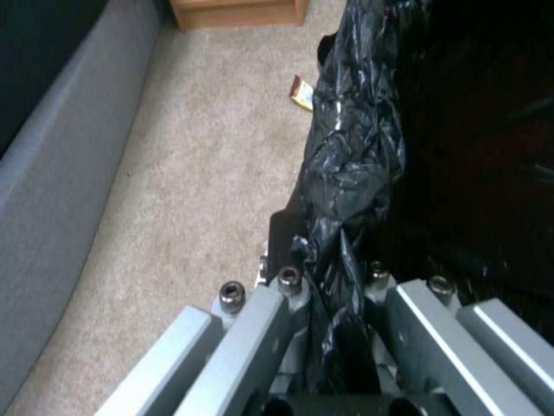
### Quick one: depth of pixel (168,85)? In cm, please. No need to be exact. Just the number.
78

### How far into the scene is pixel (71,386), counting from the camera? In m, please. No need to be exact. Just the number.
0.47

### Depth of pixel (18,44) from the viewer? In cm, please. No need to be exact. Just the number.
45

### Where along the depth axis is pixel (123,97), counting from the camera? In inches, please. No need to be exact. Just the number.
27

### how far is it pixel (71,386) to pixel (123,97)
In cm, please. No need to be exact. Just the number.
48

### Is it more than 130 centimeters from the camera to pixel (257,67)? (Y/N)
N

